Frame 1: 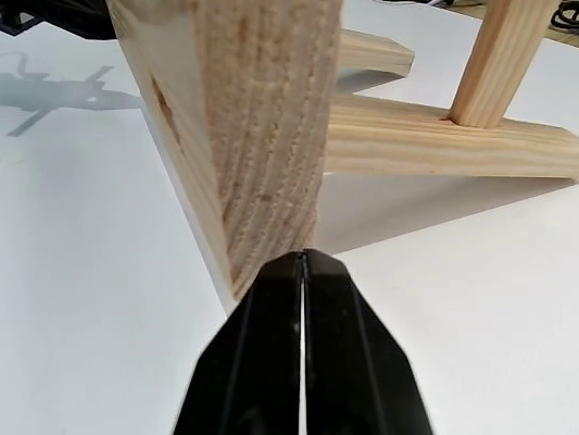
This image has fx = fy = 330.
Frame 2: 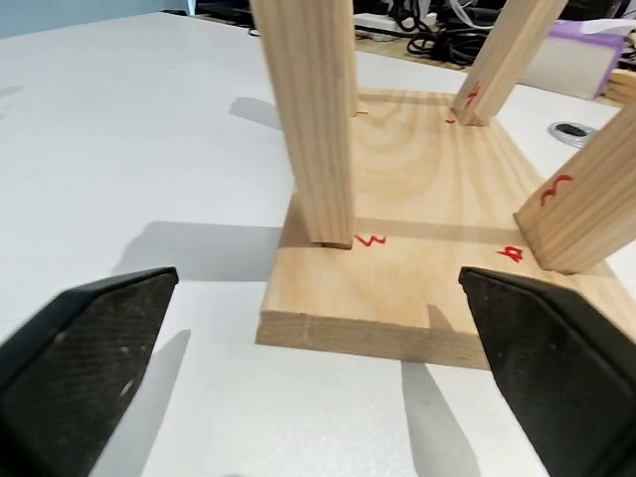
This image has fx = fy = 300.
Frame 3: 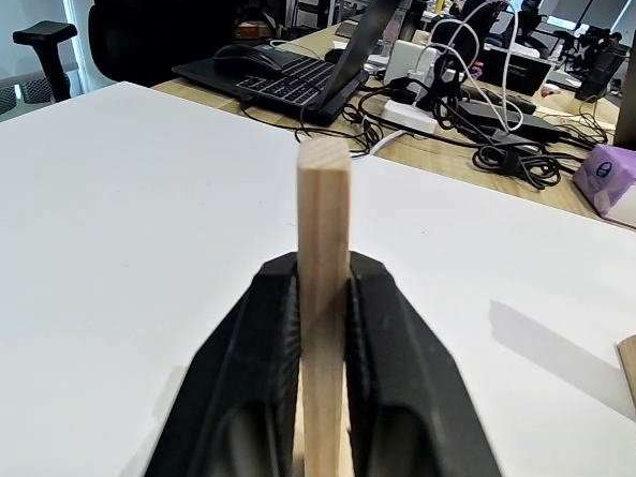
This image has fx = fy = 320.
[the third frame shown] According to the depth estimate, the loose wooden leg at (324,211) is 7cm from the camera.
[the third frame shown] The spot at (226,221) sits 28cm from the camera.
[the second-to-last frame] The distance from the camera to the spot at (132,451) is 9cm.
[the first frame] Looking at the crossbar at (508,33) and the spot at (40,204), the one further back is the spot at (40,204).
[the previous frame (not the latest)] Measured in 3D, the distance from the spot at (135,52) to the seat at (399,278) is 48cm.
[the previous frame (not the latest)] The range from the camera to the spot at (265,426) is 10cm.
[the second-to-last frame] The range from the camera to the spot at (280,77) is 8cm.
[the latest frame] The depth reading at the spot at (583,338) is 25cm.
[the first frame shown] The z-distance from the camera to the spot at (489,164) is 16cm.
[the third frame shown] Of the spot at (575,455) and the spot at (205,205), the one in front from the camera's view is the spot at (575,455).
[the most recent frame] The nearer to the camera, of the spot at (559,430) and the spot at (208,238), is the spot at (559,430).
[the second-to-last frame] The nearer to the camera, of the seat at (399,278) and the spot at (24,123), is the seat at (399,278).
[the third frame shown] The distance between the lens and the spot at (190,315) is 20cm.
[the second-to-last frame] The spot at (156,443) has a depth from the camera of 10cm.
